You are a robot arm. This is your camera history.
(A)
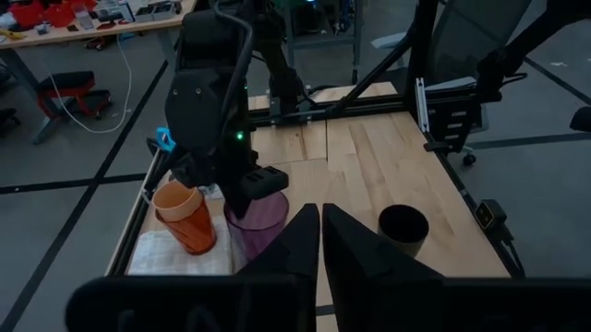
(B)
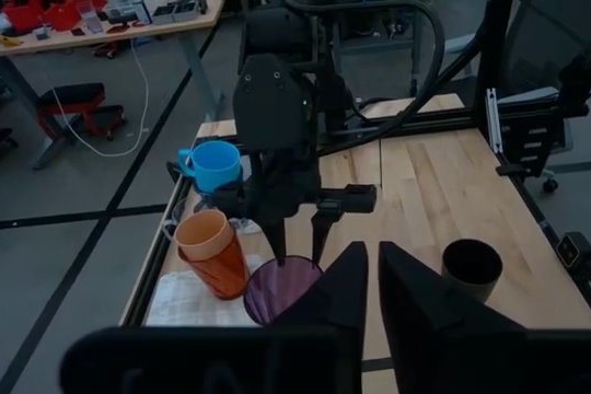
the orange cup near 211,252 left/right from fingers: left: 0.203 m
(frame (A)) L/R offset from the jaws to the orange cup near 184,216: left: 0.202 m
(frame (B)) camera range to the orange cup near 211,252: 0.503 m
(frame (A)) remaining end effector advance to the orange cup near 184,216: 0.351 m
